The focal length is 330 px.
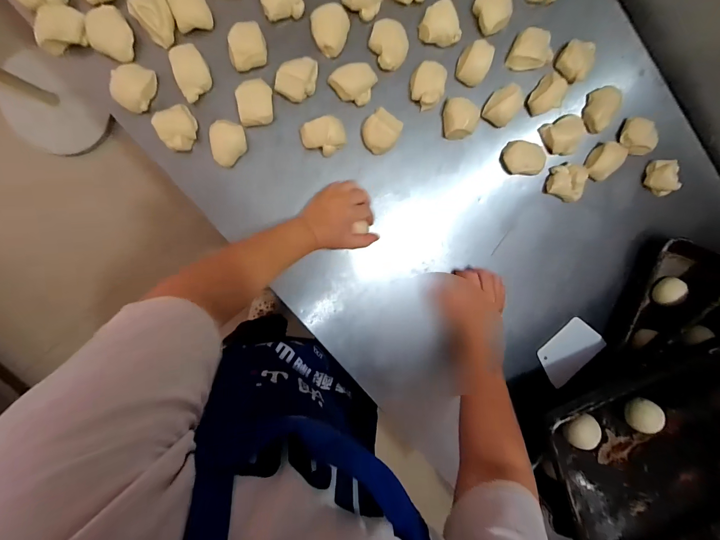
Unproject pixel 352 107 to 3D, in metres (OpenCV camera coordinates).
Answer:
(-0.013, -0.273, 0.563)

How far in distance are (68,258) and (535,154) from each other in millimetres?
1767

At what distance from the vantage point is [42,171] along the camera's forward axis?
1280mm

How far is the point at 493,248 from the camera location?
25.30 inches

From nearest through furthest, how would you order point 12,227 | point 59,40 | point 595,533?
1. point 59,40
2. point 595,533
3. point 12,227

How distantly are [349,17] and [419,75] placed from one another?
14.8cm

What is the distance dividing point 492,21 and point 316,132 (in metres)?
0.345

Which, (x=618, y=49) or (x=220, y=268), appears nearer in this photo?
(x=220, y=268)

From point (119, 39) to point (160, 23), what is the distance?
0.069 m

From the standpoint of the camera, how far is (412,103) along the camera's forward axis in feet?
1.884

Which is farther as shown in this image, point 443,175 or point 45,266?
point 45,266

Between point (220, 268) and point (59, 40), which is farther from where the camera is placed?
point (59, 40)

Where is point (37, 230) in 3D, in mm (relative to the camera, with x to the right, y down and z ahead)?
(-1290, -157, 1340)

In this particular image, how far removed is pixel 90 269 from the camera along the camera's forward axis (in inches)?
58.30

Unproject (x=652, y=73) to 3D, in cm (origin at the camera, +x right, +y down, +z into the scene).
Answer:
(55.2, -37.1, 63.2)

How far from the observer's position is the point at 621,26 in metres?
0.618

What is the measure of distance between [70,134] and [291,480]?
5.250 ft

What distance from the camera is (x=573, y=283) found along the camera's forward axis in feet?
2.170

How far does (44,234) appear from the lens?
1.349m

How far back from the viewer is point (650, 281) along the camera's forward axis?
643 millimetres

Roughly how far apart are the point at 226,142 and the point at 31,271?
4.750ft

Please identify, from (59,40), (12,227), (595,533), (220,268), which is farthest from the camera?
(12,227)

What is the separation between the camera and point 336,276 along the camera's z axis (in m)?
0.601
